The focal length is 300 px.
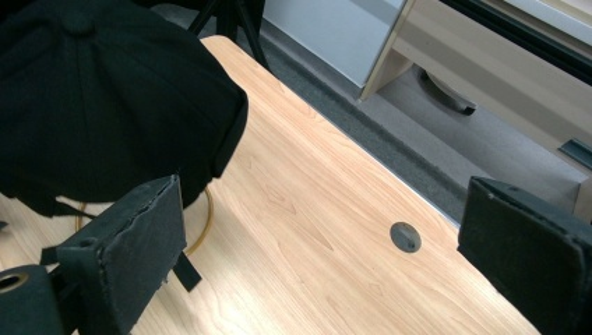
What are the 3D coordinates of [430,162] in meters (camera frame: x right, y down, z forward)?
(0.655, -0.022, 1.468)

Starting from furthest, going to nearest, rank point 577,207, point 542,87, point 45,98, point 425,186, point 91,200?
point 577,207 > point 425,186 > point 542,87 > point 91,200 > point 45,98

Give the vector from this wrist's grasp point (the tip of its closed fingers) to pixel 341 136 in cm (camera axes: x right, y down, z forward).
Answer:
(7.4, -6.2, 43.5)

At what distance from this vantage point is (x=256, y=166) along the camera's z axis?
18.27 inches

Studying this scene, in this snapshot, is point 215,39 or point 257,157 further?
point 215,39

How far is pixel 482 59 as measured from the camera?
1.189m

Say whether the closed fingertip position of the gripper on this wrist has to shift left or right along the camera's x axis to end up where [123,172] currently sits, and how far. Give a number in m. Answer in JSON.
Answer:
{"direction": "left", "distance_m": 0.120}

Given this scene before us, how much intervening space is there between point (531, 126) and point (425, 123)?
1.680 ft

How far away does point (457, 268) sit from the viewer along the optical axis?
0.437 meters

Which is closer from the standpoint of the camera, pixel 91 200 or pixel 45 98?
pixel 45 98

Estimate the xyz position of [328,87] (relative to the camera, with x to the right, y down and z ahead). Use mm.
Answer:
(181, -434, 1649)

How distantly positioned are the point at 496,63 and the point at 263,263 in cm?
125.0

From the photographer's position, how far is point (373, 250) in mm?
424

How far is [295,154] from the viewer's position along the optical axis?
1.630 ft

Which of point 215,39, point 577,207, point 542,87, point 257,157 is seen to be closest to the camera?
point 257,157

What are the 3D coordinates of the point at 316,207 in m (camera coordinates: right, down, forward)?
(0.030, 0.059, 0.445)

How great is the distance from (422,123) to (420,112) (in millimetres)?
91

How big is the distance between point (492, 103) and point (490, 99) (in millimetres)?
19

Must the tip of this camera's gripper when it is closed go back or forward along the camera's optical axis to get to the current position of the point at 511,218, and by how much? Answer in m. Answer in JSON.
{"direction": "back", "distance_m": 0.042}

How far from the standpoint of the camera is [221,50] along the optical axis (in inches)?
24.39

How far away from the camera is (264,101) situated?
0.557 meters

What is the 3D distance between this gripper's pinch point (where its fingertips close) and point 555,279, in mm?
69

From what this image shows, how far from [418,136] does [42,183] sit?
1.597 m

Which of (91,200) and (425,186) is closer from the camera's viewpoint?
(91,200)

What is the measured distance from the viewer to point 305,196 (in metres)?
0.451

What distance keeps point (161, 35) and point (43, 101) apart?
0.082m

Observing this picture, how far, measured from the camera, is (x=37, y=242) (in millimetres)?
335
